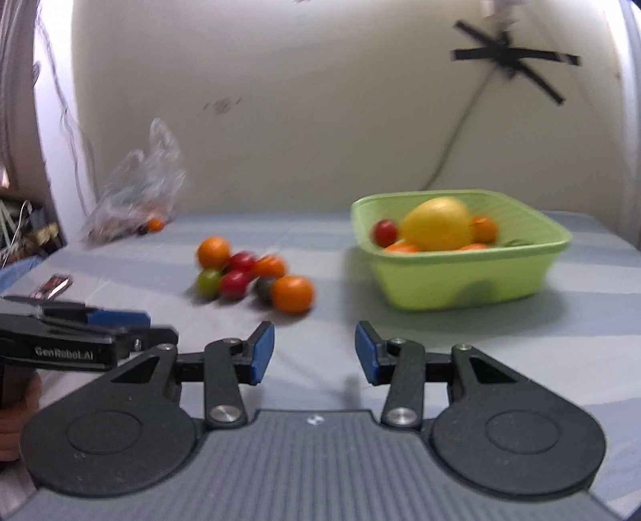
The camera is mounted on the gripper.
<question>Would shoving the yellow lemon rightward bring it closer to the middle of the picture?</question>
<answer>no</answer>
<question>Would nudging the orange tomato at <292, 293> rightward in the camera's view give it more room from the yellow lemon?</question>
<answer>no</answer>
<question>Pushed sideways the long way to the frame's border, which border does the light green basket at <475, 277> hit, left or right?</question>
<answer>left</answer>
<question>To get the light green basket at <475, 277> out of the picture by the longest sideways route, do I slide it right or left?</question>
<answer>left</answer>
